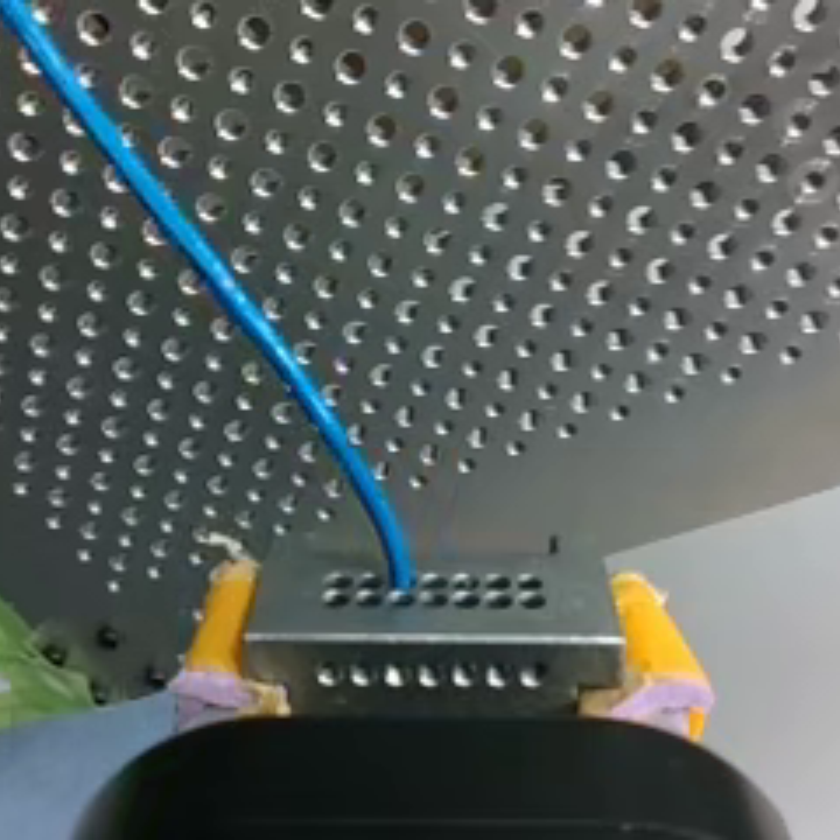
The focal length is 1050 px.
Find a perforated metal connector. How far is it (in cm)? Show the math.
Position in the image: (428, 649)
Opposite edges: (250, 619), (617, 619)
Size in the image = 617 − 250 = 367 px
Physical size ≈ 4.0 cm
Distance from the camera = focal length × physical size / size in the image = 1050 × 4.0 / 367 = 11.4 cm
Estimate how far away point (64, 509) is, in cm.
41.5
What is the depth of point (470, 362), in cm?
36.6
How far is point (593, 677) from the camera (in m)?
0.115
